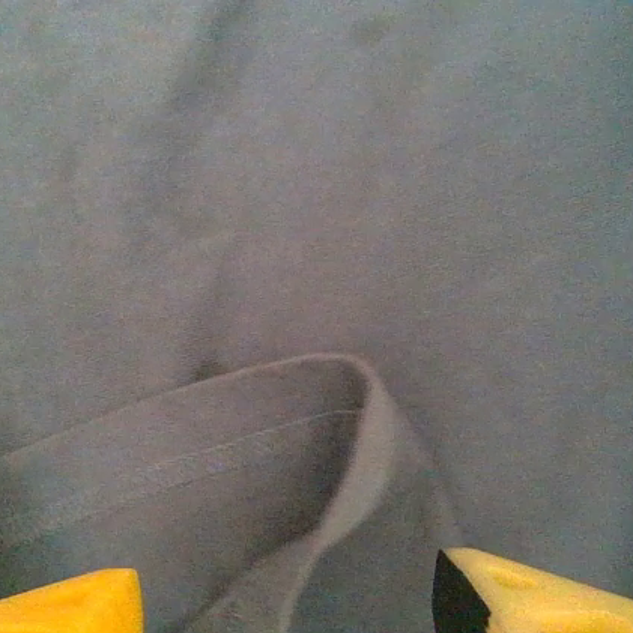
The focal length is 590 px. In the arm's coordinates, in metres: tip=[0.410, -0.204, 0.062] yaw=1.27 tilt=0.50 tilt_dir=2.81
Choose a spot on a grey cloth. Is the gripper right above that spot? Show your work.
Grey cloth: at (271, 502)
Where the gripper would land: (285, 522)
Error right in the picture ≈ -0.003 m
Error up in the picture ≈ 0.004 m
Picture right, in the arm's axes = (cos(yaw), sin(yaw)) = (cos(1.27), sin(1.27)) = (0.296, 0.955)
Picture up, in the arm's axes = (-sin(yaw), cos(yaw)) = (-0.955, 0.296)
Move = error right × picture right + error up × picture up = -0.003 × (0.296, 0.955) + 0.004 × (-0.955, 0.296) = (-0.005, -0.002) m
Target = tip + move = (0.410, -0.204) + (-0.005, -0.002) = (0.405, -0.206) m
Distance to move = √((-0.005)² + (-0.002)²) = 0.005 m
Lined up (within 0.02 m)? 0.005 < 0.02, so yes
